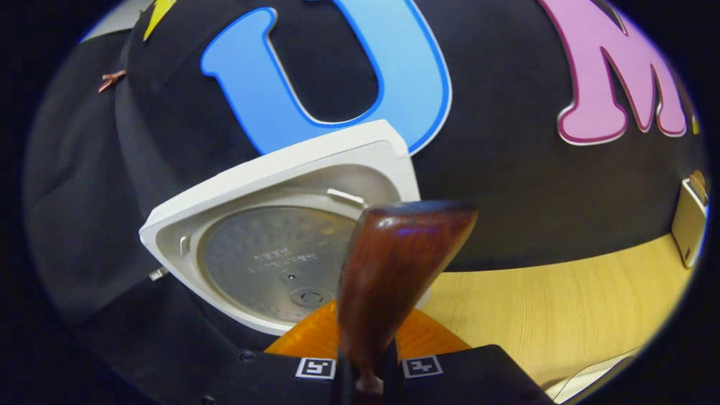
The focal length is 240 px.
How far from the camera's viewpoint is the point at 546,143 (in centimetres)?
19.1

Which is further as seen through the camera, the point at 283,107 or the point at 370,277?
the point at 283,107

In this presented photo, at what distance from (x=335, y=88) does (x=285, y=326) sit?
30.6 cm

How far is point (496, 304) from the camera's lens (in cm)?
34.6

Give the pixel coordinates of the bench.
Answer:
(566, 305)

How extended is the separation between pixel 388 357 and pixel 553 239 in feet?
1.260

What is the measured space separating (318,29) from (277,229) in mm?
225

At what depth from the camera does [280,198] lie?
0.134 metres

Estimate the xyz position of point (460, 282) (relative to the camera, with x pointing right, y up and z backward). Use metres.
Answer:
(0.214, -0.196, -0.436)

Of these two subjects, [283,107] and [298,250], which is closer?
[298,250]

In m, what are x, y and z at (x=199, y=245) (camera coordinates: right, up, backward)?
(-0.129, -0.040, -0.151)

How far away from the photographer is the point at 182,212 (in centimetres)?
12.2

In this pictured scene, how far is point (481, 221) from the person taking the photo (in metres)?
0.307

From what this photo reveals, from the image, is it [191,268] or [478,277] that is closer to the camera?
[191,268]

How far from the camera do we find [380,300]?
0.211 ft

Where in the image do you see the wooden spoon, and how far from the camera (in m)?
[393, 269], 0.060 m

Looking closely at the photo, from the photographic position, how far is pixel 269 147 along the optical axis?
28.9cm

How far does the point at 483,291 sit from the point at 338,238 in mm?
395

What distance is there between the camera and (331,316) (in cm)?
10.9
